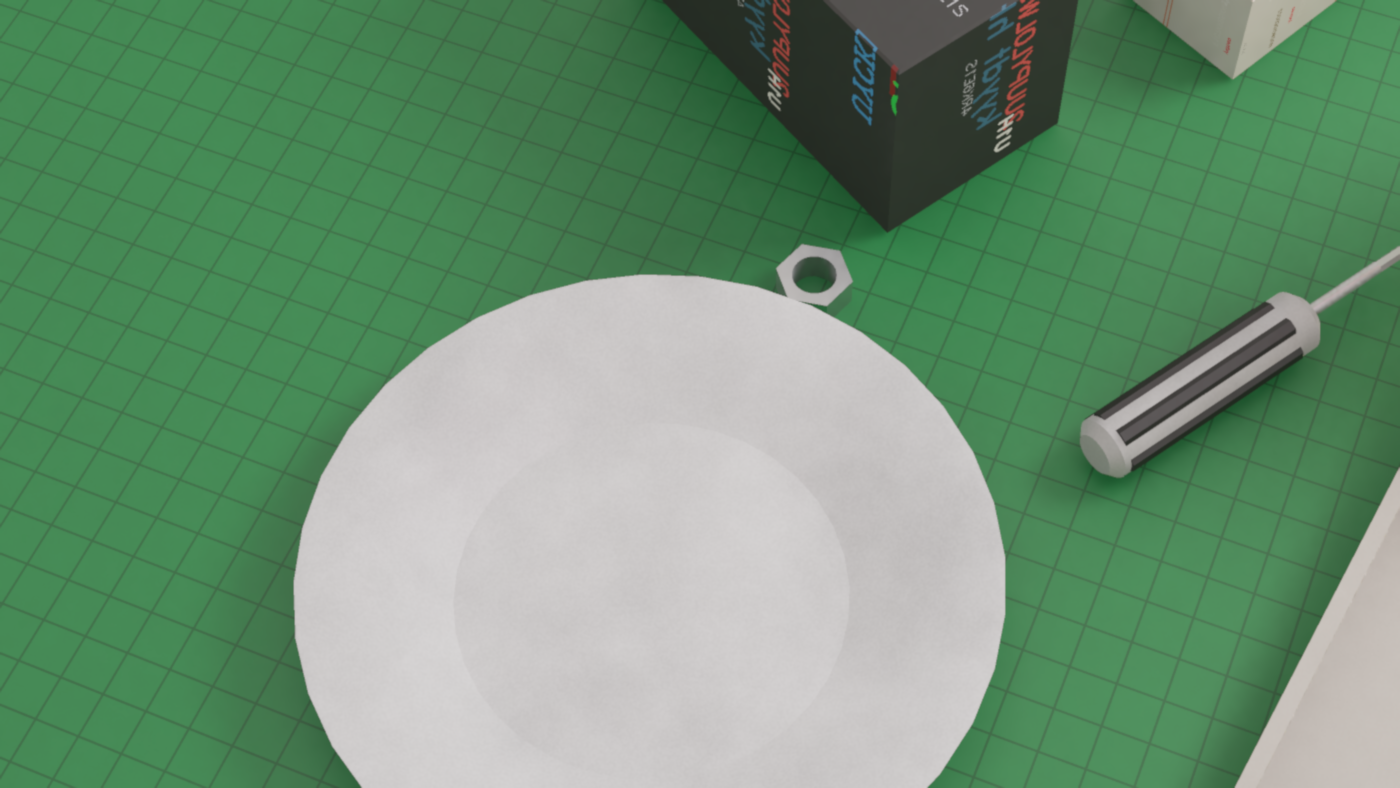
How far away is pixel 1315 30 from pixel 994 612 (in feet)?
0.77

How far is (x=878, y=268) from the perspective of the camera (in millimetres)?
709

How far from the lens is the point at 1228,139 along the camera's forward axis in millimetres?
730

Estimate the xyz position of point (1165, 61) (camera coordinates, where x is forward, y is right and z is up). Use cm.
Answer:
(74.6, 14.2, 10.2)

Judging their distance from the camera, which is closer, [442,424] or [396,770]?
[396,770]

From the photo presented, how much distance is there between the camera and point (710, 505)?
0.67 meters

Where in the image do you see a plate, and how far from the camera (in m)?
(650, 554), 0.658 m

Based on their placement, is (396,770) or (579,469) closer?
(396,770)

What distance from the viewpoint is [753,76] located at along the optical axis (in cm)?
73.4

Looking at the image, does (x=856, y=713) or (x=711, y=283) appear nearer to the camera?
(x=856, y=713)

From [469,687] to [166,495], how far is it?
107 millimetres

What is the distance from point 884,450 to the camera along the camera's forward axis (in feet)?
2.17

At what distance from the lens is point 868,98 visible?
675mm

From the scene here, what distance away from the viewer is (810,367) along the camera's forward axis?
2.216 feet

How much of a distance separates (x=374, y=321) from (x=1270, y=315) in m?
0.25

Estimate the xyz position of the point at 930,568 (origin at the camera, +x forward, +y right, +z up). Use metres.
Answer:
(0.644, 0.061, -0.046)

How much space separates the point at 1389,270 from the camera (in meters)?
0.70

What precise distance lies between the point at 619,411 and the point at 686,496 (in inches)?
1.27
